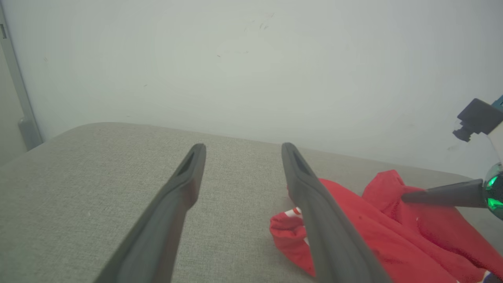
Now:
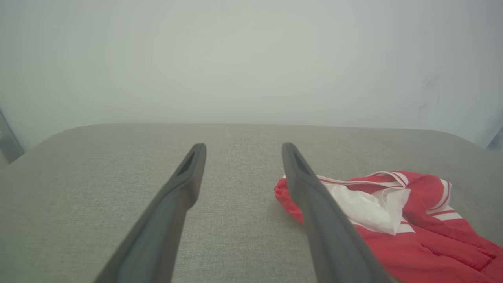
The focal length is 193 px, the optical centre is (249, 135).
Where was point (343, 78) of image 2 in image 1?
[372, 108]
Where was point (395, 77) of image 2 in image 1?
[426, 114]
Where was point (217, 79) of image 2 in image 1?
[243, 93]
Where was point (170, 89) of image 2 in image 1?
[196, 96]
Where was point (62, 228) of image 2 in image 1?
[72, 237]
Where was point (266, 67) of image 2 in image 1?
[294, 87]
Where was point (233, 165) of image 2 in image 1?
[256, 189]
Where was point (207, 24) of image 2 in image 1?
[243, 39]
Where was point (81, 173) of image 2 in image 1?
[98, 174]
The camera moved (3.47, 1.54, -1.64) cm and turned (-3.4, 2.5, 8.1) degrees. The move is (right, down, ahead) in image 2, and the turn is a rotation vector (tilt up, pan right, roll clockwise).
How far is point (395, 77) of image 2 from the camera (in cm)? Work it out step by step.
Match in image 1: (426, 114)
Lens distortion: too large to triangulate
Estimated depth ≈ 63.4 cm
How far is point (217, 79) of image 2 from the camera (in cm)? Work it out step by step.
Match in image 1: (243, 93)
Lens distortion: small
With the camera's turn undone = (243, 93) rotated by (3.4, -2.5, -8.1) degrees = (228, 83)
Parallax in x = 228 - 217 = 11 px
Pixels from centre = 228 - 249 = -21 px
Depth = (focal length * move right - pixels from centre * move ahead) / parallax = (193 * 3.47 - (-21) * (-1.64)) / 11 = (669.71 - 34.44) / 11 = 635.27 / 11 = 57.8 cm
